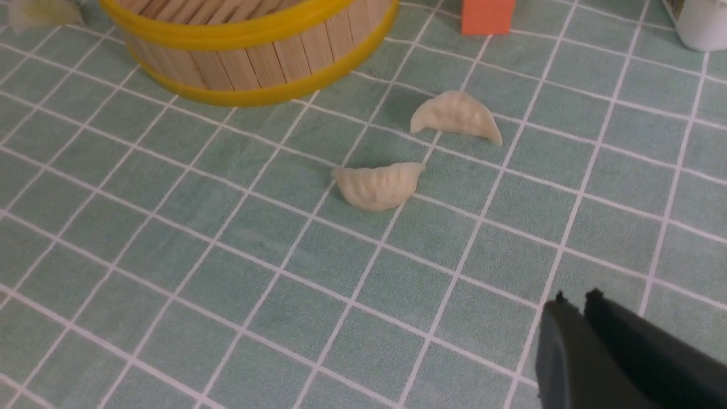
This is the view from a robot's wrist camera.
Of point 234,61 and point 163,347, point 163,347 is lower.
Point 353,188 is 16 millimetres above the work surface.
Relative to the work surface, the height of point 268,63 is 37 millimetres.
